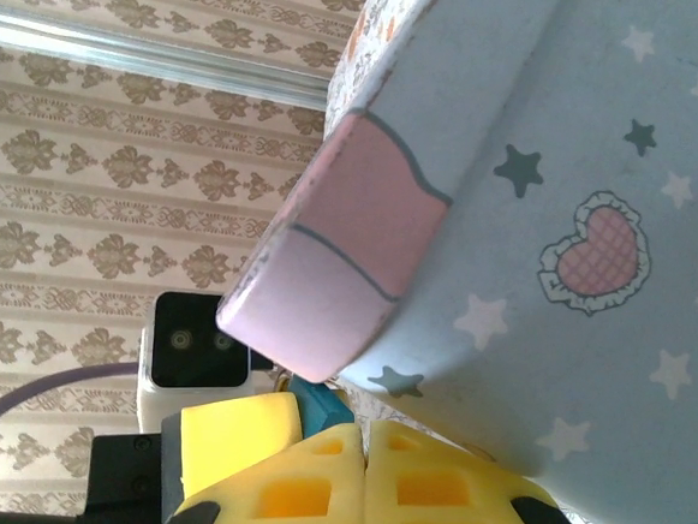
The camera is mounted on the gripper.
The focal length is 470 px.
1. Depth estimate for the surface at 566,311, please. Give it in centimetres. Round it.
The surface at 566,311 sits about 7 cm away.
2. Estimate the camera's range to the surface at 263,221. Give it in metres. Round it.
Close to 0.78 m.
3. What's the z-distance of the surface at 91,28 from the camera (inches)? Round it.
It's roughly 28 in from the lens.
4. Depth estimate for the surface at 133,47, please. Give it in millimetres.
Around 733 mm.
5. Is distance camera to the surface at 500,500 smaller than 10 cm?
yes
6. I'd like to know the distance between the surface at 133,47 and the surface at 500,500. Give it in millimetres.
Straight line: 843 mm.
